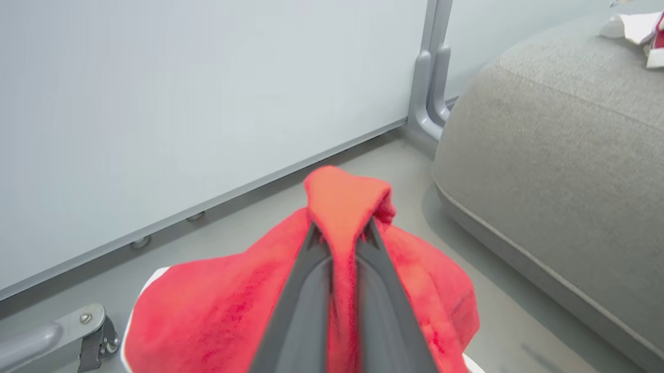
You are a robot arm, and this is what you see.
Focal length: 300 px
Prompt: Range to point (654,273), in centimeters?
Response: 29.1 centimeters

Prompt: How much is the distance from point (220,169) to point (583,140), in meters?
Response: 0.518 meters

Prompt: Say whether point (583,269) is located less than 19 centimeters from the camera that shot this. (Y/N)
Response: N

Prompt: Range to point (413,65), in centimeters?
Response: 66.1 centimeters

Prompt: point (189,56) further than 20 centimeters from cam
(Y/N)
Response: Y

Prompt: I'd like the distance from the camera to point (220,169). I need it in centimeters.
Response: 53.2 centimeters

